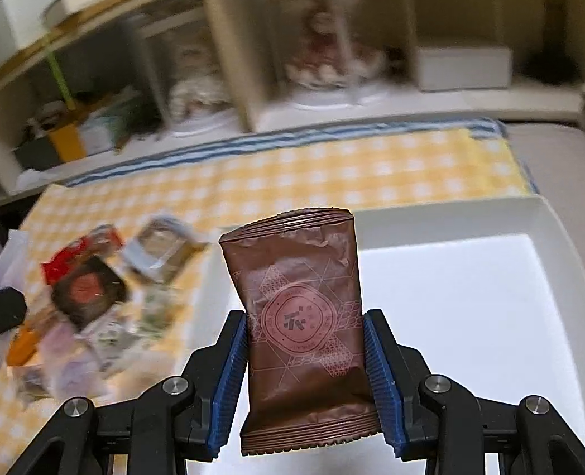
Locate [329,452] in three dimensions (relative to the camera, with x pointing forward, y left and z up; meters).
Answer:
(0.209, -0.025, -0.152)

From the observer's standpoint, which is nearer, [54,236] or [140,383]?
[140,383]

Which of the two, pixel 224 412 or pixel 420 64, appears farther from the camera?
pixel 420 64

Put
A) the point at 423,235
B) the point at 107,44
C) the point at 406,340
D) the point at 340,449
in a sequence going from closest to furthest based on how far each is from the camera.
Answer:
the point at 340,449, the point at 406,340, the point at 423,235, the point at 107,44

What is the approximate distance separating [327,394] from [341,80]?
49.3cm

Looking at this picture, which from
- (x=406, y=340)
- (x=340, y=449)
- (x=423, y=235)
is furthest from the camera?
(x=423, y=235)

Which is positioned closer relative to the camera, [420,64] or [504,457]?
[504,457]

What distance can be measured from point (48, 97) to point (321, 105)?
773mm

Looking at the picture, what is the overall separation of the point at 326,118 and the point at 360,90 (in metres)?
0.08

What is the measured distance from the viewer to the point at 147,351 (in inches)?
11.56

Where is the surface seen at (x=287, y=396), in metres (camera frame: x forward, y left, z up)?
(0.104, 0.002, -0.052)

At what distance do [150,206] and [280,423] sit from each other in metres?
0.40

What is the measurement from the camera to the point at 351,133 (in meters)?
0.44

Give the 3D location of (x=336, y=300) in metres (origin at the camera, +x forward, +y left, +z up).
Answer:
(0.114, -0.015, -0.021)

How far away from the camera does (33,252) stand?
42.4 centimetres

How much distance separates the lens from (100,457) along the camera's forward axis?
0.06 m

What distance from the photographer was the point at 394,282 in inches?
11.46

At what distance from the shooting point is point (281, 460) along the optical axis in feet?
0.69

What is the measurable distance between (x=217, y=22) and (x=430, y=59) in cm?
32.7

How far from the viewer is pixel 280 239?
0.410ft

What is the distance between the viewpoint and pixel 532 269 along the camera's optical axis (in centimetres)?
26.1

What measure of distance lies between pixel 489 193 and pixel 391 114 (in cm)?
20.3

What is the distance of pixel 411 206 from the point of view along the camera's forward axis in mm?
289
